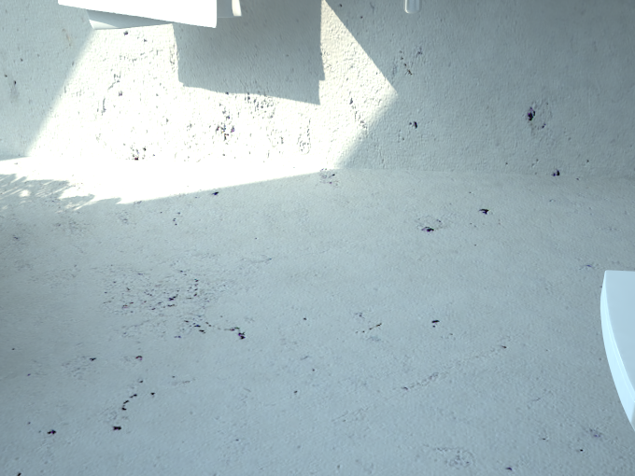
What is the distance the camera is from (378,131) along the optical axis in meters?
2.39

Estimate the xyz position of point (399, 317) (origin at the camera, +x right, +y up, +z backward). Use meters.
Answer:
(0.18, -0.18, -1.81)

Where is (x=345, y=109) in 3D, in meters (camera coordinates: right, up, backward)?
(0.08, 0.36, -2.37)

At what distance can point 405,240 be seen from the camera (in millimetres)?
2095

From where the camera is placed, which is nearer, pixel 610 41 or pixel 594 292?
pixel 594 292

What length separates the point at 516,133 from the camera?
2326 mm

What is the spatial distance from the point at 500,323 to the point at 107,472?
0.86 meters

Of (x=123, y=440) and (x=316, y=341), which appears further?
(x=316, y=341)

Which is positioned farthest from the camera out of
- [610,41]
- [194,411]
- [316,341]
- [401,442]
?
[610,41]

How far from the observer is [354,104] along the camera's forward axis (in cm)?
236

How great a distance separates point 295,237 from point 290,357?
0.49 meters

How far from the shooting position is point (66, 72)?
2.46 metres

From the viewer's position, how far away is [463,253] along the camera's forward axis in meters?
2.03

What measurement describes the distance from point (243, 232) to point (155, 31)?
0.64 metres

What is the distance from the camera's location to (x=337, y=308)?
72.9 inches

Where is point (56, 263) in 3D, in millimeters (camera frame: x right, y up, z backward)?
(-636, -64, -2070)

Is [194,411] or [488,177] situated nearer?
[194,411]

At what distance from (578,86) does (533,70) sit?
0.43ft

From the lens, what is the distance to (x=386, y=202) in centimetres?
228

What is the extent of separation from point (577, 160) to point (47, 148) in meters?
1.59

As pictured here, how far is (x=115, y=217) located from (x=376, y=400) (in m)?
1.01

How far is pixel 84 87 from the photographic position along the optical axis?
247 centimetres

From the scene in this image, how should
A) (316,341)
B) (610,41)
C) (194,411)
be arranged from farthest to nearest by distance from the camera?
(610,41) > (316,341) > (194,411)
